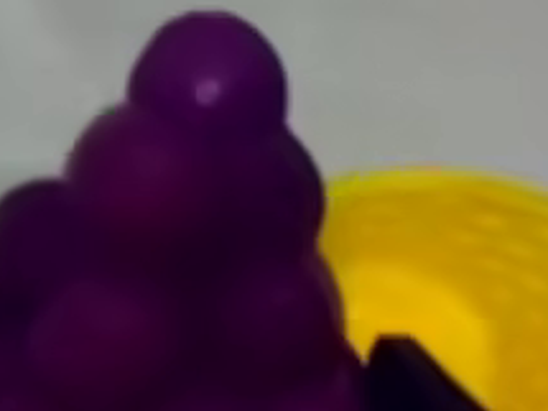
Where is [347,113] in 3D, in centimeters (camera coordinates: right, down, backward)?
(3.6, -4.4, -47.8)

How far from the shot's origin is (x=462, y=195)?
38.0 cm

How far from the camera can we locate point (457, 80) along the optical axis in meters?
0.493

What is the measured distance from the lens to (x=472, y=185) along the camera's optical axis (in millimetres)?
373

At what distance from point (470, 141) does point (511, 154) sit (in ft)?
0.075

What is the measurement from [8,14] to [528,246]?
0.863 feet

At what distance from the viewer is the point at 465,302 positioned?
456 mm

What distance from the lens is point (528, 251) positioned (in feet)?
1.334

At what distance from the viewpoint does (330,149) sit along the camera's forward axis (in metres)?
0.471

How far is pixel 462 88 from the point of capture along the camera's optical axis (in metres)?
0.492

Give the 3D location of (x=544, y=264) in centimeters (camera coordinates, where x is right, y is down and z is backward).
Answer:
(11.4, 2.5, -40.7)

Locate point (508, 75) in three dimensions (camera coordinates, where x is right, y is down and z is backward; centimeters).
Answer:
(12.1, -6.6, -49.9)

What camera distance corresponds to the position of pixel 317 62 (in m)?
0.481

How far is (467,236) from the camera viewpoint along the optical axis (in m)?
0.414
